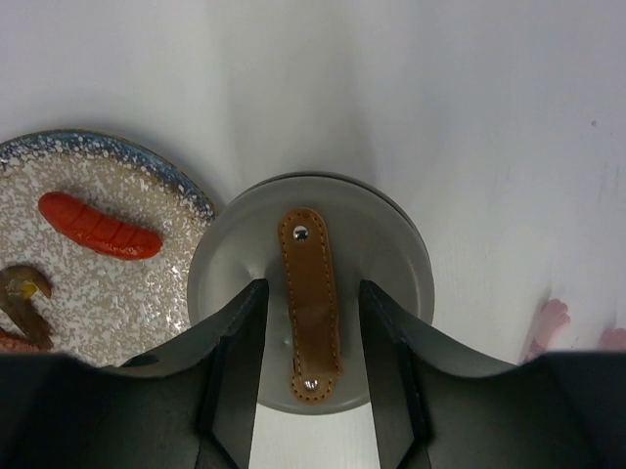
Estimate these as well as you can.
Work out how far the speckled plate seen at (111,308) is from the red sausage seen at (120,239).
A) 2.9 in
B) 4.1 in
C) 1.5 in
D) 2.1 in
A

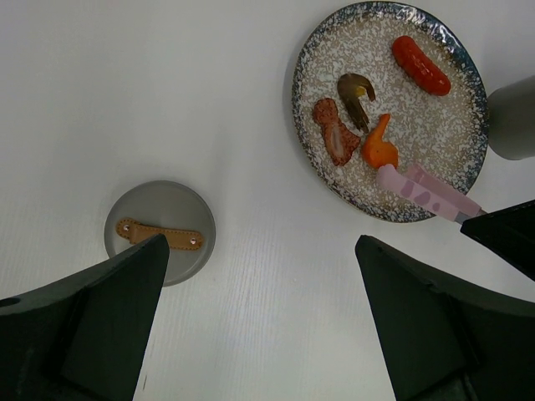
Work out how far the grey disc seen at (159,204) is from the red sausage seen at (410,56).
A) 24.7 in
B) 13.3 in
B

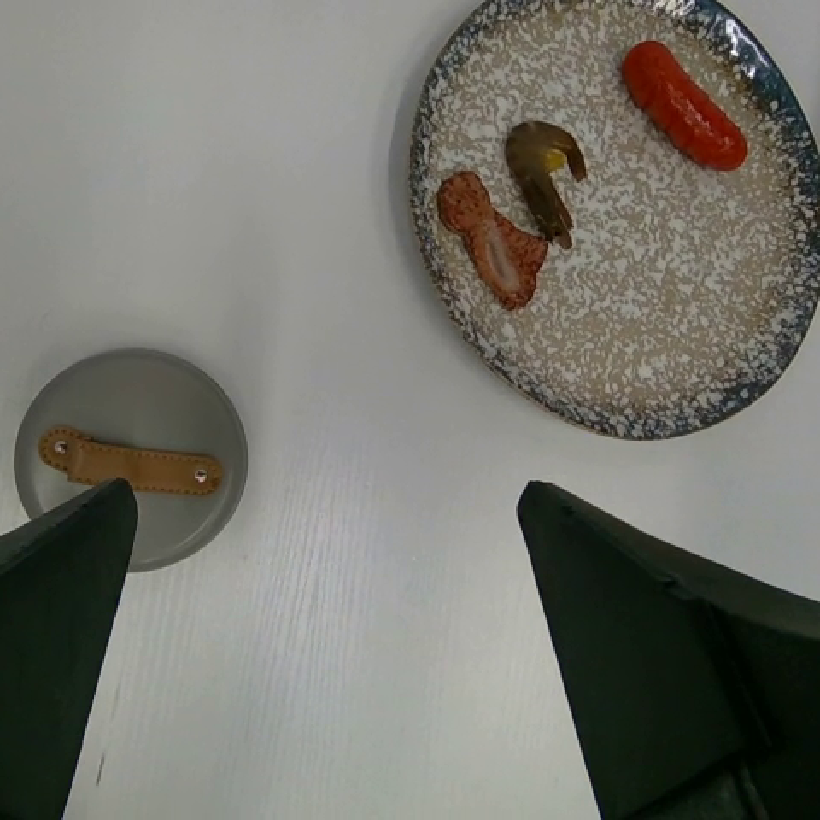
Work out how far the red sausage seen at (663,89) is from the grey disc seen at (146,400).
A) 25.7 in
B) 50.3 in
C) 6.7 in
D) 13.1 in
D

